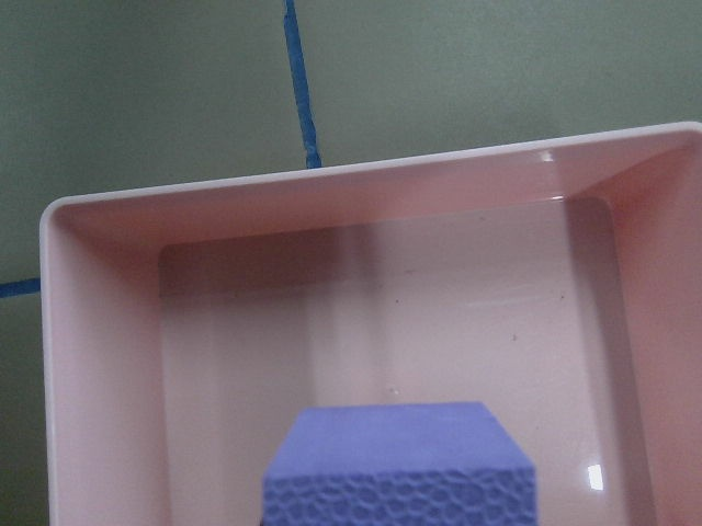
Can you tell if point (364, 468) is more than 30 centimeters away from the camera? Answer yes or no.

no

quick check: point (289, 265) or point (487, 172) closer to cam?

point (487, 172)

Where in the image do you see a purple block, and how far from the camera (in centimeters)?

(402, 465), 13.2 centimeters

